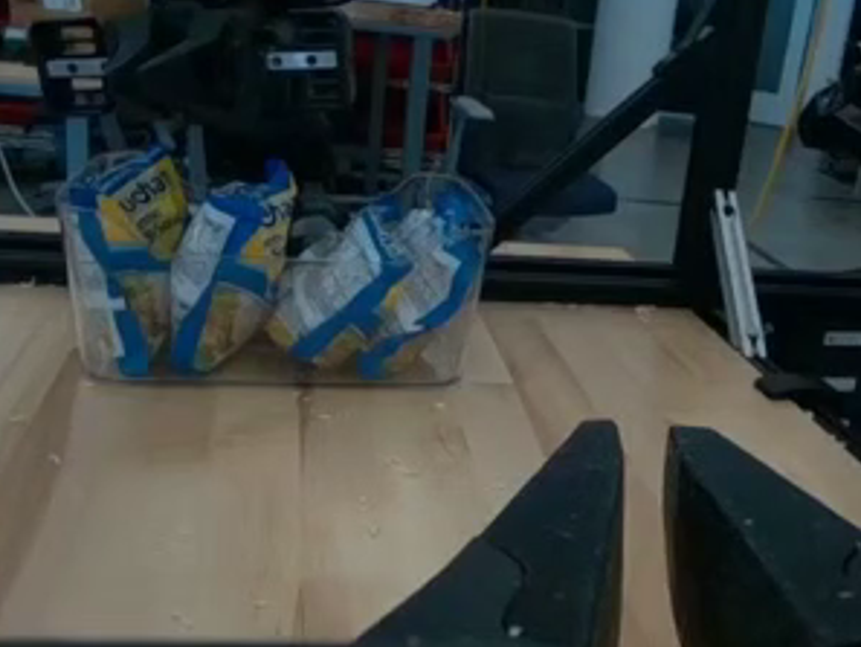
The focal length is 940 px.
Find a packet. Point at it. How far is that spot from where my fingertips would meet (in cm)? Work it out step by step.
Where the fingertips would meet: at (659, 473), depth ≈ 11.0 cm
Packet: at (233, 250), depth ≈ 53.1 cm
Ahead = object depth - fingertip depth = 53.1 - 11.0 = 42.1 cm
Right of the fingertips ≈ -20.2 cm
Down from the fingertips ≈ -5.2 cm
Straight-line distance = √(ahead² + right² + down²) = √(42.1² + (-20.2)² + (-5.2)²) = 47.0 cm
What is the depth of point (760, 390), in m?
0.677
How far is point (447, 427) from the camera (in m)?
0.556
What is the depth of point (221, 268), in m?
0.537
